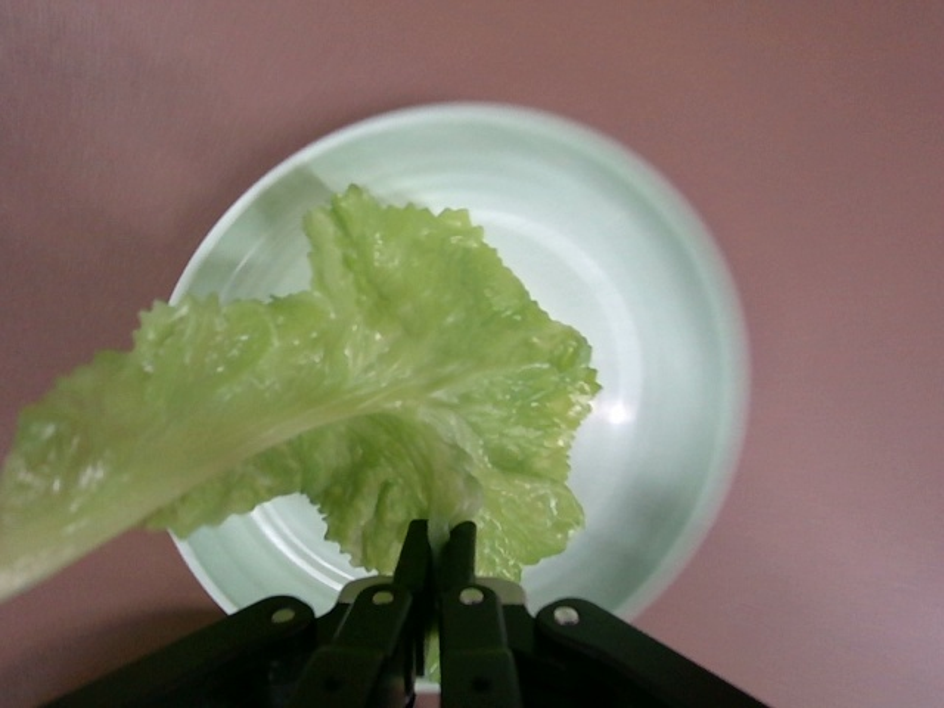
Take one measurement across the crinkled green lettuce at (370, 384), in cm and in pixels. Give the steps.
Actual size ≈ 13.3 cm
Opposite edges: (46, 397), (593, 376)
Apparent size = sqrt((593 - 46)^2 + (397 - 376)^2) = 547 px
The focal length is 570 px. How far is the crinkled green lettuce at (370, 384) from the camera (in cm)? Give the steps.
Distance = focal length * actual size / apparent size = 570 * 13.3 / 547 = 13.9 cm
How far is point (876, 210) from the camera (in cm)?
24.2
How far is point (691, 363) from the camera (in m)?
0.215
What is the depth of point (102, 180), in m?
0.175
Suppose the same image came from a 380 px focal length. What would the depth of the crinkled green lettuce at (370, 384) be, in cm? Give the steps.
Distance = focal length * actual size / apparent size = 380 * 13.3 / 547 = 9.2 cm
